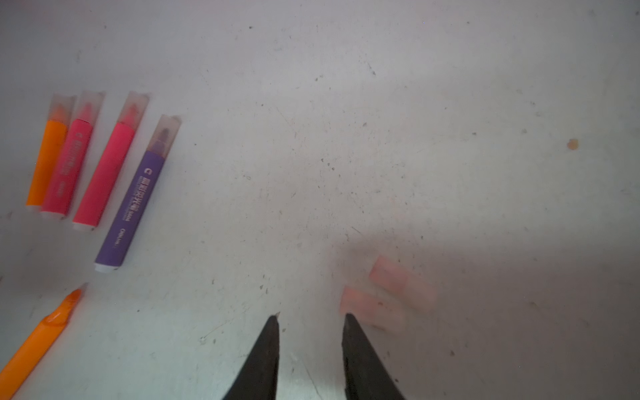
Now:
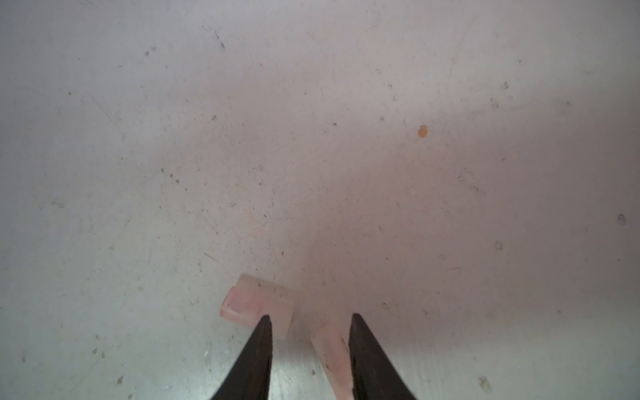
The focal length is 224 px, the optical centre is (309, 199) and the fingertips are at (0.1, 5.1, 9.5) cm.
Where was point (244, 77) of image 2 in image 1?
[391, 95]
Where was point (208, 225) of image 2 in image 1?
[356, 205]
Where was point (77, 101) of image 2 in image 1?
[266, 110]
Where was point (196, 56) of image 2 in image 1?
[352, 81]
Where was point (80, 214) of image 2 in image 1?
[261, 185]
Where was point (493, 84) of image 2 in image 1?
out of view
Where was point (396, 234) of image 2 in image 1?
[544, 237]
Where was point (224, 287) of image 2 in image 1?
[367, 256]
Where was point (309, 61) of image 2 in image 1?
[449, 83]
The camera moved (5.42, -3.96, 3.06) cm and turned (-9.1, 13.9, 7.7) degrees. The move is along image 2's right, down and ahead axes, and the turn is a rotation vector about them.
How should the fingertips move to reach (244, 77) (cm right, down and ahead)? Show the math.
Match in image 1: (391, 95)
Lens distortion: small
With the camera's turn undone = (391, 95) rotated by (9.1, -13.9, -7.7) degrees = (321, 48)
Disparity in x = 321 - 244 = 77 px
Pixels from centre = 321 - 309 = 12 px
Depth = (focal length × move right - pixels from centre × move ahead) / disparity = (224 × 5.42 - 12 × 3.06) / 77 = (1214.08 - 36.72) / 77 = 1177.36 / 77 = 15.3 cm
Right of the camera ≈ -4.4 cm
Down from the camera ≈ -7.9 cm
From the fingertips = (right, down, depth) - fingertips = (-4.4, -7.9, 15.3) - (0.1, 5.1, 9.5) = (-4.5, -13.0, 5.8) cm
Between the fingers? no
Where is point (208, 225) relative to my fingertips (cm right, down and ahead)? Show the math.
Match in image 1: (356, 205)
Lens distortion: small
With the camera's turn undone = (356, 205) rotated by (9.1, -13.9, -7.7) degrees = (299, 167)
Disparity in x = 299 - 208 = 91 px
Pixels from centre = 299 - 309 = -10 px
Depth = (focal length × move right - pixels from centre × move ahead) / disparity = (224 × 5.42 - (-10) × 3.06) / 91 = (1214.08 - (-30.6)) / 91 = 1244.68 / 91 = 13.7 cm
Right of the camera = (x - centre x) × depth / focal length = (208 - 309) × 13.7 / 224 = -6.2 cm
Down from the camera = (y - centre y) × depth / focal length = (225 - 199) × 13.7 / 224 = 1.6 cm
From the fingertips = (right, down, depth) - fingertips = (-6.2, 1.6, 13.7) - (0.1, 5.1, 9.5) = (-6.3, -3.5, 4.2) cm
Between the fingers? no
